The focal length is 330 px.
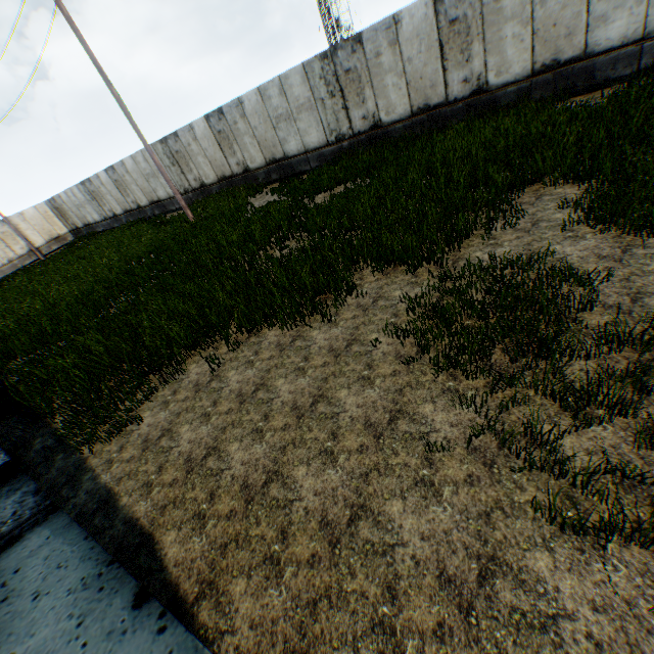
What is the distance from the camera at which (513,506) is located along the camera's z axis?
2.40 m

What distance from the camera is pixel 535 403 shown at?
294cm

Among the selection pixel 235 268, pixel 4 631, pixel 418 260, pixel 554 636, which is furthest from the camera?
pixel 235 268

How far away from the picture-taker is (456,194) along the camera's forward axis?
6203 millimetres

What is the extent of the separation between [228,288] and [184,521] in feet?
14.7

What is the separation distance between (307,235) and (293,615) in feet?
25.5

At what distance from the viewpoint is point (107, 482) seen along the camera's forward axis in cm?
411

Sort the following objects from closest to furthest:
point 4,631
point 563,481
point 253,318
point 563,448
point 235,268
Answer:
1. point 563,481
2. point 563,448
3. point 4,631
4. point 253,318
5. point 235,268

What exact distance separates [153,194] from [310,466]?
929 inches

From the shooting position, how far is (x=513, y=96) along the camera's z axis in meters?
10.3

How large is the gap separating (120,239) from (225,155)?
22.5ft

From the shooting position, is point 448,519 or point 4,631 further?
point 4,631

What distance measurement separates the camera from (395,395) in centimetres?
356

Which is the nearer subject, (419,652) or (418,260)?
(419,652)

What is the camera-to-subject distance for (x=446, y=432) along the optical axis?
303 cm

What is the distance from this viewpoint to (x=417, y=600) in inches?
86.0

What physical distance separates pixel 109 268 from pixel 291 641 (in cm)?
1451

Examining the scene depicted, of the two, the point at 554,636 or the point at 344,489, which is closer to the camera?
the point at 554,636

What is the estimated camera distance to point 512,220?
5.21 meters

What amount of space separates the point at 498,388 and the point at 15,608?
4894 mm

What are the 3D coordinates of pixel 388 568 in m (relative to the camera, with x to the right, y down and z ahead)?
(0.45, 1.76, 2.38)

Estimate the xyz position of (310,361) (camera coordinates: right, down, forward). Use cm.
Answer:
(-23, 48, 454)

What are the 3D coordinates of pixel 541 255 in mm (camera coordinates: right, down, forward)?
(2841, -943, 4340)
